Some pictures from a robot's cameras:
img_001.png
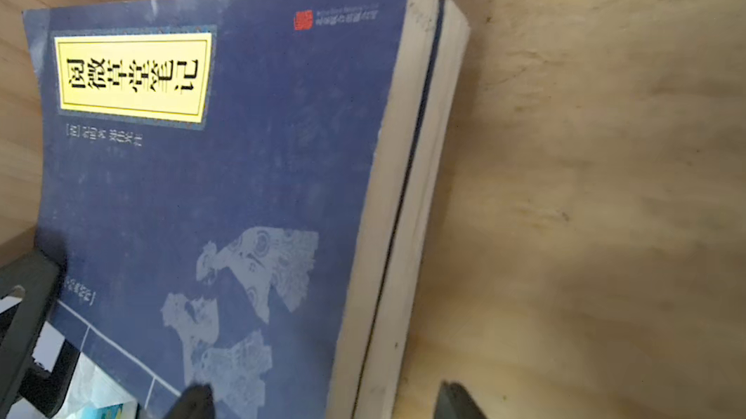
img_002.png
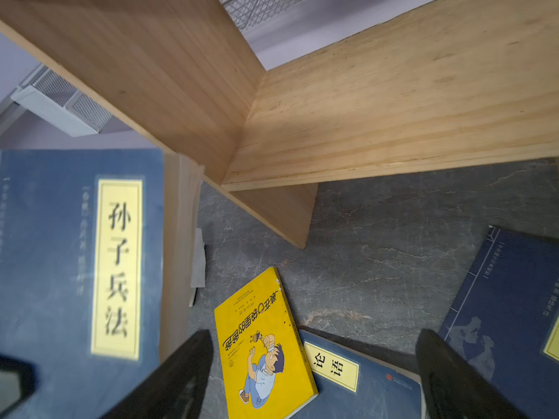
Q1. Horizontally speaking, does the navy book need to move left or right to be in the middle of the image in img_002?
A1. Left

